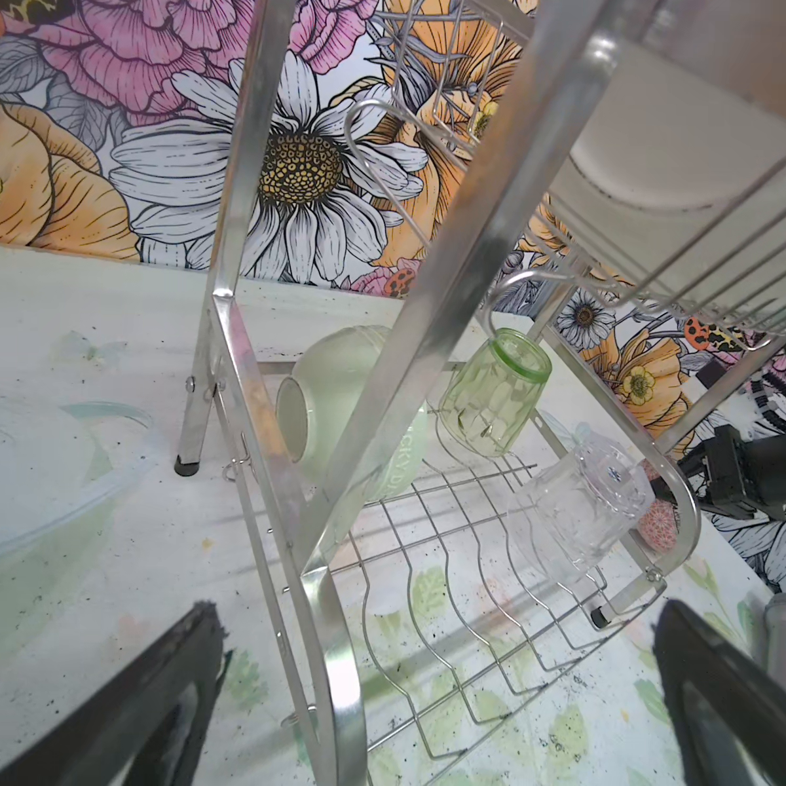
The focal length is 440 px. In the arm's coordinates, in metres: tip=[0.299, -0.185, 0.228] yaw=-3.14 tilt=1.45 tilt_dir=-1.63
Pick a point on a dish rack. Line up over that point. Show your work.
Dish rack: at (773, 50)
Where the gripper would land: below the picture
Error right in the picture ≈ -0.001 m
Error up in the picture ≈ 0.025 m
Picture right, in the arm's axes = (cos(yaw), sin(yaw)) = (cos(-3.14), sin(-3.14)) = (-1.000, -0.002)
Picture up, in the arm's axes = (-sin(yaw), cos(yaw)) = (0.002, -1.000)
Move = error right × picture right + error up × picture up = -0.001 × (-1.000, -0.002) + 0.025 × (0.002, -1.000) = (0.001, -0.025) m
Goal = tip + move = (0.299, -0.185) + (0.001, -0.025) = (0.300, -0.210) m
Distance to move = √(0.001² + (-0.025)²) = 0.025 m
Lined up already (within 0.02 m)? 0.025 ≥ 0.02, so no
